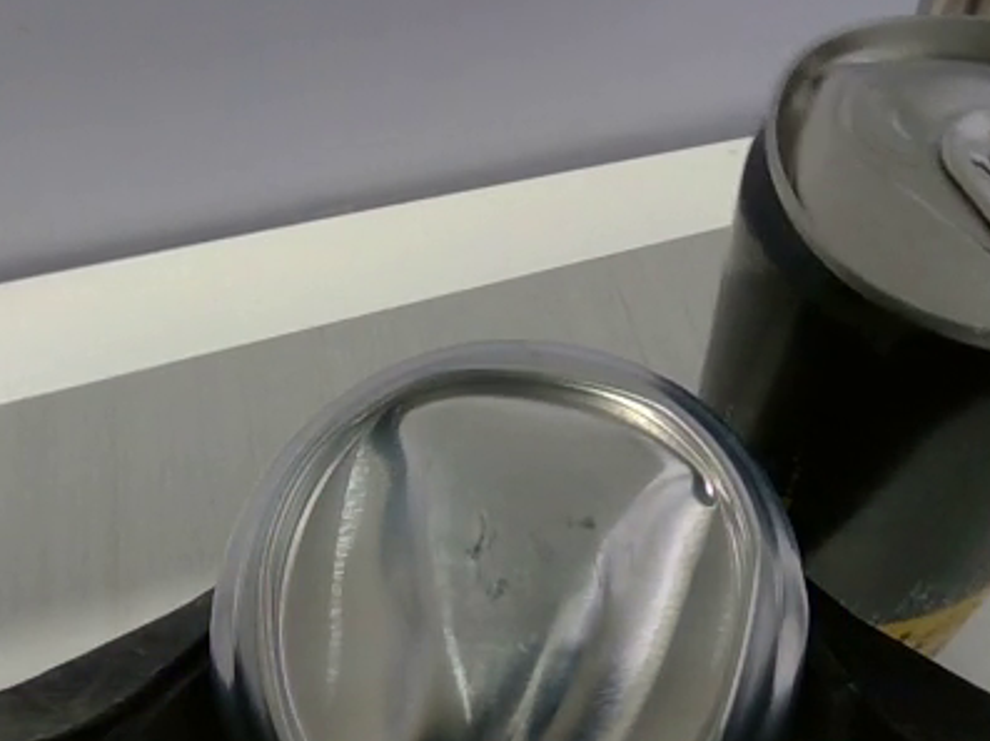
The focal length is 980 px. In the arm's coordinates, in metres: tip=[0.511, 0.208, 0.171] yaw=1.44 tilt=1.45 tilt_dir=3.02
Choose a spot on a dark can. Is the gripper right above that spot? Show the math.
Dark can: at (507, 615)
Going straight down, the gripper lands at: (529, 555)
Offset right in the image ~ 0.004 m
Offset up in the image ~ -0.029 m
Image right, in the arm's axes = (cos(yaw), sin(yaw)) = (cos(1.44), sin(1.44)) = (0.130, 0.991)
Image up, in the arm's axes = (-sin(yaw), cos(yaw)) = (-0.991, 0.130)
Move = offset right * image right + offset up * image up = 0.004 * (0.130, 0.991) + (-0.029) * (-0.991, 0.130) = (0.029, 0.000) m
Target = tip + move = (0.511, 0.208) + (0.029, 0.000) = (0.540, 0.208) m
Length of the move = sqrt(0.029**2 + 0.000**2) = 0.029 m
Lined up (within 0.02 m)? 0.029 >= 0.02, so no
